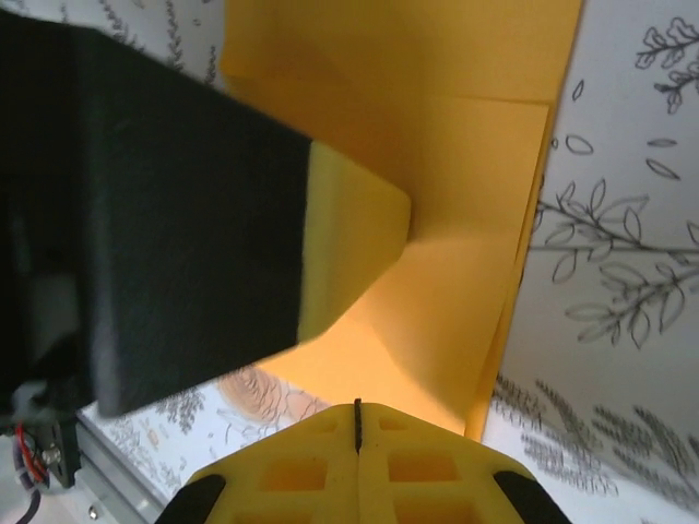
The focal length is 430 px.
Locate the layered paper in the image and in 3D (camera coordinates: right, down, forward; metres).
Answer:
[459, 229], at (0.024, -0.007, 0.097)

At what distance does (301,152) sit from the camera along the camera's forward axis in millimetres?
66

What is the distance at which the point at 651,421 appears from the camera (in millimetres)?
83

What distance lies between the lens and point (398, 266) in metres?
0.109

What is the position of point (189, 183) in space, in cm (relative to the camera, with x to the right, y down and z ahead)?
(-2.3, -1.1, 6.1)

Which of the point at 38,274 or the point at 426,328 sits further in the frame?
the point at 426,328

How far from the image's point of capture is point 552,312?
0.089m

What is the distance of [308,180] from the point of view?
0.068m

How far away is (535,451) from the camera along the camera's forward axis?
0.099m

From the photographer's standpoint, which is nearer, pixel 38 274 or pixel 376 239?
pixel 38 274

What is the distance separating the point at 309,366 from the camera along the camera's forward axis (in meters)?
0.137

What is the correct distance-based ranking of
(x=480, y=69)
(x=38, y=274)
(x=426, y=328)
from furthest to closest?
(x=426, y=328)
(x=480, y=69)
(x=38, y=274)

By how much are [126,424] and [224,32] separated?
0.704ft

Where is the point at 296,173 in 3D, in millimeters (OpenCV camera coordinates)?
(-9, -14, 67)

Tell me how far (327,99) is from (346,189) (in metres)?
0.047

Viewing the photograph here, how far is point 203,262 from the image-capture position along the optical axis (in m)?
0.065

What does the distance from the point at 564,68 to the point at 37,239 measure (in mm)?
93
